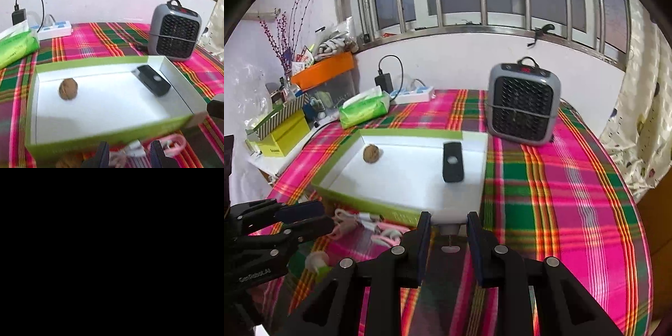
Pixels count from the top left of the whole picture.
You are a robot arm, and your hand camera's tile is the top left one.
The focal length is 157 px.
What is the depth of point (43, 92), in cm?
22.1
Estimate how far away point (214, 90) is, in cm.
31.3
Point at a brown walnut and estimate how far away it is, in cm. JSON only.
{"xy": [68, 88], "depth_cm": 20.5}
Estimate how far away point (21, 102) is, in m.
0.202
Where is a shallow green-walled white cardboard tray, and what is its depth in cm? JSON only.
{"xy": [58, 149], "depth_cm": 14.3}
